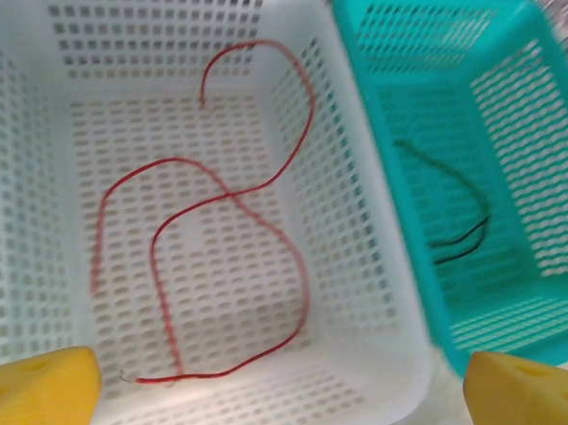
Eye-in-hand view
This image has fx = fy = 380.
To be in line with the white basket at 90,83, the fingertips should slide seventeen centimetres left.
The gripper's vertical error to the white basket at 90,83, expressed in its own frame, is five centimetres up.
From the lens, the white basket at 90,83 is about thirty-three centimetres away.
